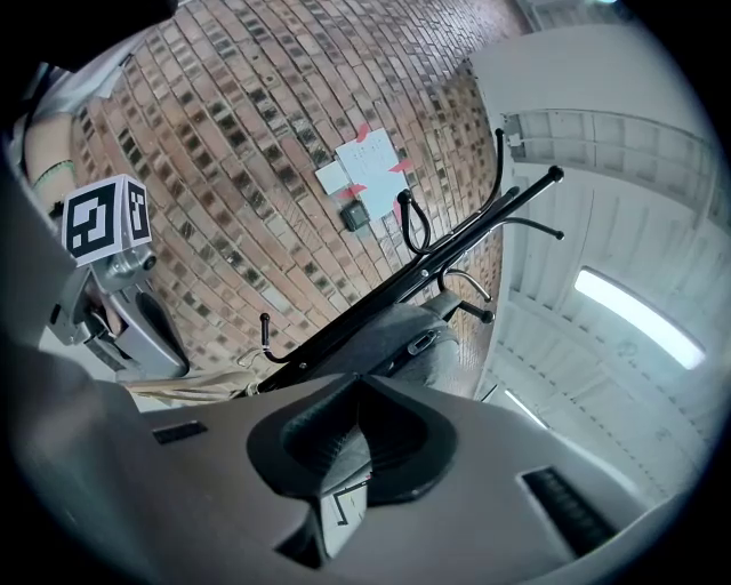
Is the surface at [280, 311] nearer to the point the photo was taken from than the surface at [319, 138]?
Answer:
No
How much distance lies between the surface at [271, 142] and the surface at [467, 376], point to point?
Answer:
Approx. 326.5 cm
From this vantage point, how far off is the surface at [271, 142]?
Answer:
Approx. 37.3 cm
Say whether the surface at [467, 376] is located less than 130 cm from the camera that shot this.
Answer:
No
Tell me the distance from the camera to the surface at [348, 189].
Answer:
Approx. 53.5 cm
What is the distance between the camera and the surface at [286, 288]?
Answer:
Approx. 59.9 cm
